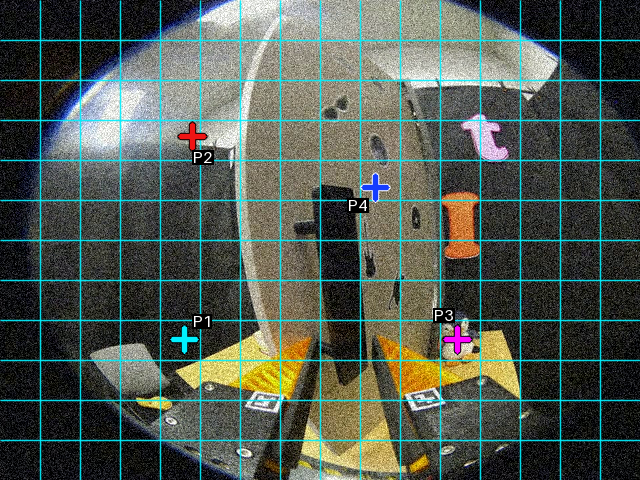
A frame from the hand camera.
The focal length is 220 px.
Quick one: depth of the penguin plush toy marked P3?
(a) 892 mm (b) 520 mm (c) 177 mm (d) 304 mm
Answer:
(b)
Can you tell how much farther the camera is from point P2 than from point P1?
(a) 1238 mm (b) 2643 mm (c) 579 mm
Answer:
(a)
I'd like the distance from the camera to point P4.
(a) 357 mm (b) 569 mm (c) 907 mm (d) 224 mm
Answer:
(d)
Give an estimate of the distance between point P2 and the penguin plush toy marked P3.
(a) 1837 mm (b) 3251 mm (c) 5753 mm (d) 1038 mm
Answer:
(b)
